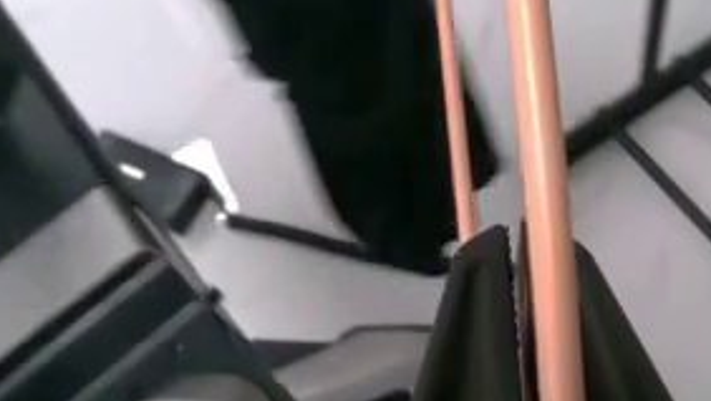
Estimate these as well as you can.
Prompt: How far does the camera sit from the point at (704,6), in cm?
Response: 124.8

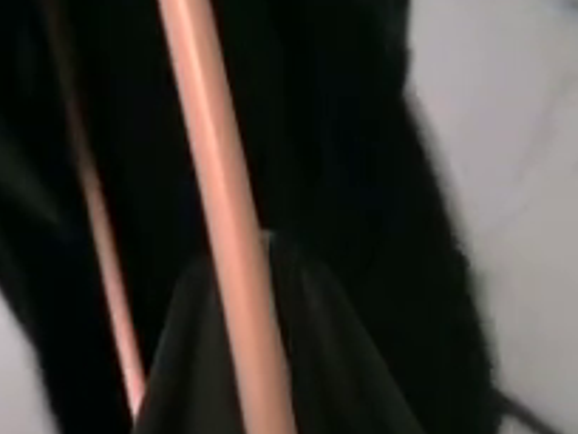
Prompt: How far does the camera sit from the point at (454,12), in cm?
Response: 154.8

